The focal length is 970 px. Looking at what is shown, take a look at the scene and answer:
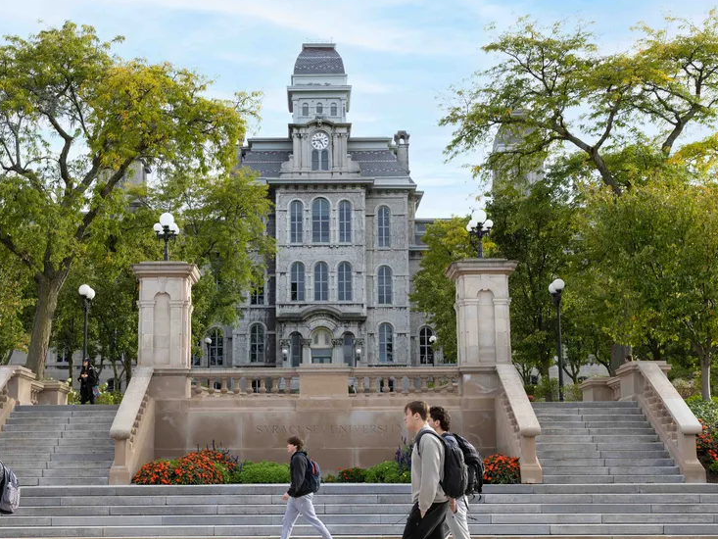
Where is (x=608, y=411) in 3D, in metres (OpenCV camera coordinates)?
(5.80, 3.30, 22.99)

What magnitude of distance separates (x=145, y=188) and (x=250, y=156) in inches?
1146

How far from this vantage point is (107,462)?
20.5 m

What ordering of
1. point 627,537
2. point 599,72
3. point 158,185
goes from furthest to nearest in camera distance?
point 158,185 > point 599,72 > point 627,537

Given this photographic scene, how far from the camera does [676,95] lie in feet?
110

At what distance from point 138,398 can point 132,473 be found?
191 cm

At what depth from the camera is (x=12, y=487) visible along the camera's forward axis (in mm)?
10004

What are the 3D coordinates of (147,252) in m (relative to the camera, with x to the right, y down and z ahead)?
(-8.20, -0.67, 37.42)

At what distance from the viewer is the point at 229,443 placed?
880 inches

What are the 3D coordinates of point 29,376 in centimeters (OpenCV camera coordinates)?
(-826, 269, 2397)

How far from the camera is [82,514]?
1676 centimetres

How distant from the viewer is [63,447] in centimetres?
2098

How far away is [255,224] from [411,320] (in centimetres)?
2448

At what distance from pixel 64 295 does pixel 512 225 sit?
20.8 meters

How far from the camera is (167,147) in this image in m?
31.8

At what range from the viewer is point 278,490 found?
17772mm

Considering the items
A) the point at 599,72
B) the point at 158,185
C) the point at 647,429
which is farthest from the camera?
the point at 158,185

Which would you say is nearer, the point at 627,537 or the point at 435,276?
the point at 627,537

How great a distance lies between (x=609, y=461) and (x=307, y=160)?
48419 mm

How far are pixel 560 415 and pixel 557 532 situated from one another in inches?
281

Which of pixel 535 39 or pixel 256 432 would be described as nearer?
pixel 256 432

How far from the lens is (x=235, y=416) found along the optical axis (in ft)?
73.7

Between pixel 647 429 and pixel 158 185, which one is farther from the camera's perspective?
pixel 158 185
